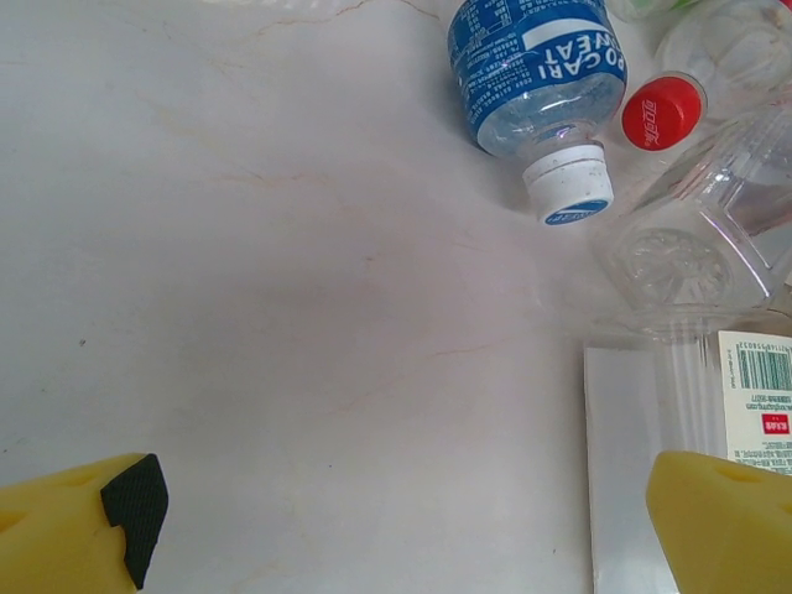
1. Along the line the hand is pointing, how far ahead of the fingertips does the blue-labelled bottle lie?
131 mm in the pointing direction.
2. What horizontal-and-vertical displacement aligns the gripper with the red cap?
Shift it 115 mm right and 53 mm up.
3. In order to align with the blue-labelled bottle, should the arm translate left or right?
That's right.
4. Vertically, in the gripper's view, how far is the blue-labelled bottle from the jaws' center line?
About 72 mm up.
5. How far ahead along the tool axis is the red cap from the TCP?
Looks like 161 mm.
